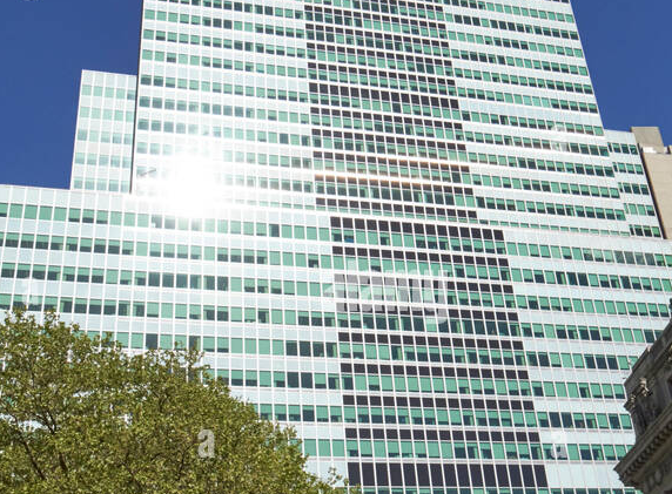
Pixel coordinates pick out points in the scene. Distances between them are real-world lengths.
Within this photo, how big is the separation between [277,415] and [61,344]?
44830 mm

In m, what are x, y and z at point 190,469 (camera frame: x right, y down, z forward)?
(-5.50, 8.50, 32.53)

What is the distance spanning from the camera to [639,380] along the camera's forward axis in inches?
2425

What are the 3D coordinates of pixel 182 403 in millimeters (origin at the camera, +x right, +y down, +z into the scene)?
(-6102, 6284, 34556)

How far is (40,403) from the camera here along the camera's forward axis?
33585mm

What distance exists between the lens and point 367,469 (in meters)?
76.4

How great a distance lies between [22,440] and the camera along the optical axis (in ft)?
109

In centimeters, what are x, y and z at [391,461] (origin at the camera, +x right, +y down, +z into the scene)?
(509, 1959, 7714)

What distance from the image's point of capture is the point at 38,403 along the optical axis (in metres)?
33.6

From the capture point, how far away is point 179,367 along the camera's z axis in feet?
125

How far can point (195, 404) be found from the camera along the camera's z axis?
1357 inches

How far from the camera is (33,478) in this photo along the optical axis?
3276 cm

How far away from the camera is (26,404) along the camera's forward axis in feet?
110
